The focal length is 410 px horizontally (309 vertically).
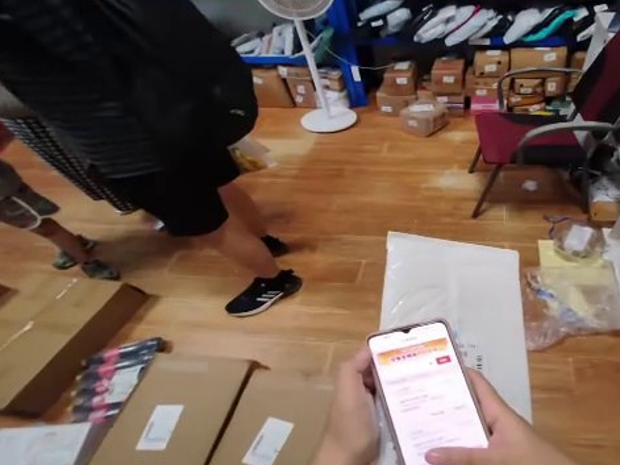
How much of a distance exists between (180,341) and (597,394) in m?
1.478

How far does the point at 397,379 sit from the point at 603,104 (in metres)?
1.478

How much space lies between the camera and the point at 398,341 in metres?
0.354

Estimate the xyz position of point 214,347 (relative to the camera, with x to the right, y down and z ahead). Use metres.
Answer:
(-0.311, 0.539, 1.633)

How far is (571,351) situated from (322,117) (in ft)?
7.268

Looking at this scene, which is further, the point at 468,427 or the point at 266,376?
the point at 266,376

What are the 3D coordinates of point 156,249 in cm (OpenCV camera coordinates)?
(-68.6, 10.4, 226.9)

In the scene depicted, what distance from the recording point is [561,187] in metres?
1.827

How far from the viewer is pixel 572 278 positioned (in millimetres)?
1398

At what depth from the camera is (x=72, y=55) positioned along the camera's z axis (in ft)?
2.828

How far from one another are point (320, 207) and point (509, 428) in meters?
1.759

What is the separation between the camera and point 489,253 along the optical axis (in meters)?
0.447

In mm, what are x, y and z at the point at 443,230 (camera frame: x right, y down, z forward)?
(595, -9, 1775)

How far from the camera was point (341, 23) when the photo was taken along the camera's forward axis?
2171mm

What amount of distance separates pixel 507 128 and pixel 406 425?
5.771 ft

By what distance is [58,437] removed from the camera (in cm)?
143.1

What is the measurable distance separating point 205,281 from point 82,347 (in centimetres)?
47.5

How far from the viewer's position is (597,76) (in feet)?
4.257

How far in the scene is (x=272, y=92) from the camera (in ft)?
9.338
